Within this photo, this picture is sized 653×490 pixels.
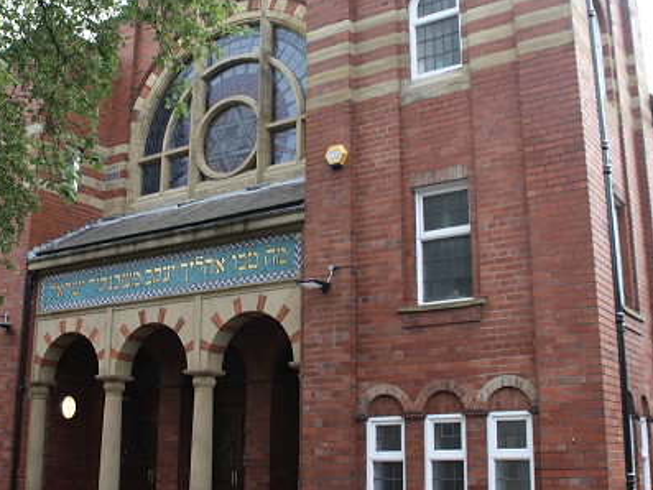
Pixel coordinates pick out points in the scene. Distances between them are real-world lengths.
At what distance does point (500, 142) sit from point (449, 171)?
2.51ft

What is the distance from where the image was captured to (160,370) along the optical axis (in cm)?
1606

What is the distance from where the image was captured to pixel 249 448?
14507 mm

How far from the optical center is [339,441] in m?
11.3

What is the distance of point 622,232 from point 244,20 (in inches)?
320

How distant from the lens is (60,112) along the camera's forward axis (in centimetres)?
1218

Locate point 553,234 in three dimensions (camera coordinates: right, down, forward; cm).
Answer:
(268, -13, 1047)

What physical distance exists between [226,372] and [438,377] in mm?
5503

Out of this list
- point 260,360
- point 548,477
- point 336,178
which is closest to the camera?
point 548,477

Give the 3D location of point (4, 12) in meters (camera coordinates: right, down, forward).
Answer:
(-3.89, -2.81, 10.44)

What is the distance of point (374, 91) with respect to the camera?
12.4 meters

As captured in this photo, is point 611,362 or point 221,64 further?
point 221,64

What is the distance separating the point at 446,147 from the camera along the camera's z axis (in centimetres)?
1162

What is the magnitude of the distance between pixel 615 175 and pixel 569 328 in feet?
11.0

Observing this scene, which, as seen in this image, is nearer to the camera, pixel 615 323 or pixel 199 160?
pixel 615 323

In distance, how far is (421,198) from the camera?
11.8 m

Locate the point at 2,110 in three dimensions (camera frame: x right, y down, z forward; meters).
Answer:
(-4.50, -1.86, 12.02)

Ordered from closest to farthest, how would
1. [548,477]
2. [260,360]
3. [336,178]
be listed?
1. [548,477]
2. [336,178]
3. [260,360]

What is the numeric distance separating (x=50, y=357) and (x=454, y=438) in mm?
8145

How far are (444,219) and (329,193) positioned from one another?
1677 mm

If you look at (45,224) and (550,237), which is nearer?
(550,237)

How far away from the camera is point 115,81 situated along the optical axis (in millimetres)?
18340

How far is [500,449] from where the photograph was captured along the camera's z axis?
34.0 feet
